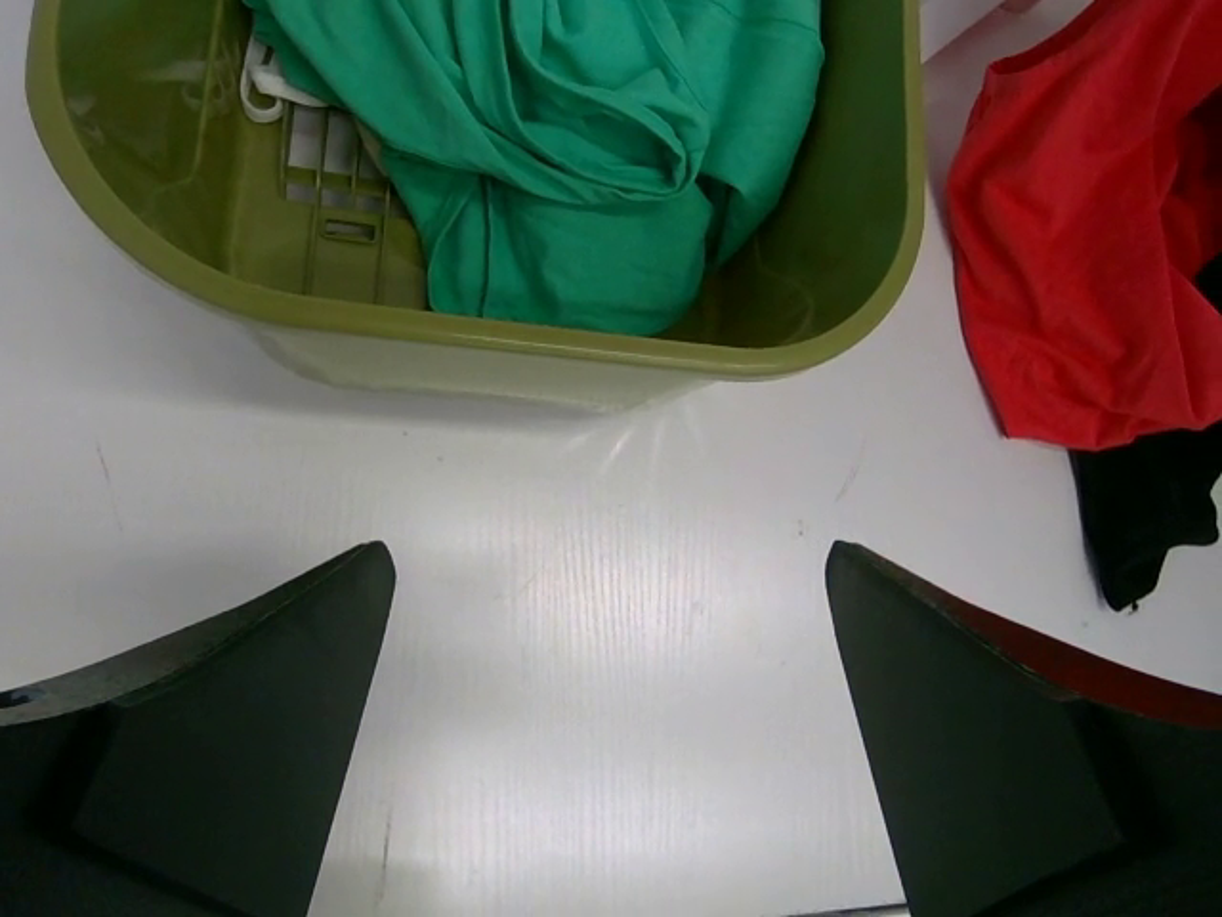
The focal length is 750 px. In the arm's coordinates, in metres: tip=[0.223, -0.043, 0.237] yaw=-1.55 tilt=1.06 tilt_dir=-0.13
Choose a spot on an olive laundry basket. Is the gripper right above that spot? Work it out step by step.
Olive laundry basket: pixel (270, 220)
Going straight down, the gripper lands at: (494, 573)
Gap right in the image ≈ -0.111 m
Gap up in the image ≈ 0.160 m
Image right, in the arm's axes = (cos(yaw), sin(yaw)) = (cos(-1.55), sin(-1.55)) = (0.021, -1.000)
Image up, in the arm's axes = (-sin(yaw), cos(yaw)) = (1.000, 0.021)
Move = gap right · image right + gap up · image up = -0.111 · (0.021, -1.000) + 0.160 · (1.000, 0.021) = (0.158, 0.114) m
Target = tip + move = (0.223, -0.043) + (0.158, 0.114) = (0.381, 0.071) m
Distance to move = √(0.158² + 0.114²) = 0.195 m
Lined up (within 0.02 m)? 0.195 ≥ 0.02, so no
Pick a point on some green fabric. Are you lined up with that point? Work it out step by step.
Green fabric: pixel (587, 151)
Going straight down, the gripper lands at: (494, 573)
Gap right in the image ≈ 0.026 m
Gap up in the image ≈ 0.178 m
Image right, in the arm's axes = (cos(yaw), sin(yaw)) = (cos(-1.55), sin(-1.55)) = (0.021, -1.000)
Image up, in the arm's axes = (-sin(yaw), cos(yaw)) = (1.000, 0.021)
Move = gap right · image right + gap up · image up = 0.026 · (0.021, -1.000) + 0.178 · (1.000, 0.021) = (0.179, -0.022) m
Target = tip + move = (0.223, -0.043) + (0.179, -0.022) = (0.402, -0.065) m
Distance to move = √(0.179² + (-0.022)²) = 0.180 m
Lined up (within 0.02 m)? 0.180 ≥ 0.02, so no
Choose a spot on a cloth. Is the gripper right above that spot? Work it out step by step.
Cloth: pixel (1083, 195)
Going straight down, the gripper lands at: (494, 573)
Gap right in the image ≈ 0.330 m
Gap up in the image ≈ 0.219 m
Image right, in the arm's axes = (cos(yaw), sin(yaw)) = (cos(-1.55), sin(-1.55)) = (0.021, -1.000)
Image up, in the arm's axes = (-sin(yaw), cos(yaw)) = (1.000, 0.021)
Move = gap right · image right + gap up · image up = 0.330 · (0.021, -1.000) + 0.219 · (1.000, 0.021) = (0.226, -0.325) m
Target = tip + move = (0.223, -0.043) + (0.226, -0.325) = (0.449, -0.368) m
Distance to move = √(0.226² + (-0.325)²) = 0.396 m
Lined up (within 0.02 m)? 0.396 ≥ 0.02, so no
